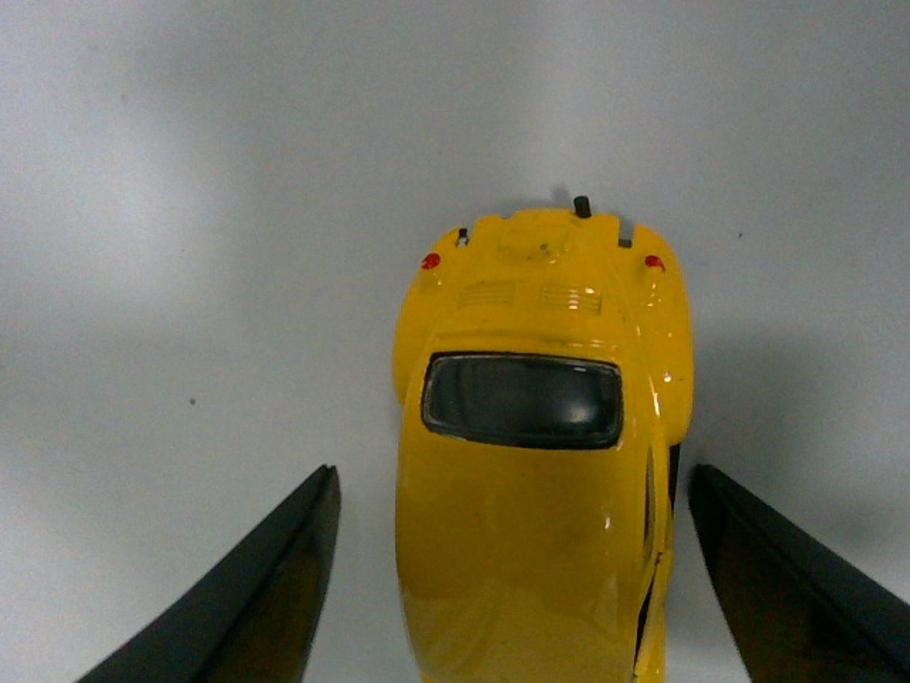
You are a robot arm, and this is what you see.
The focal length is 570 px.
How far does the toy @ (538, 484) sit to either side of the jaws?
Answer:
Right by 0.2 cm.
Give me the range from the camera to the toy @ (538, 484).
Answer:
7.3 cm.
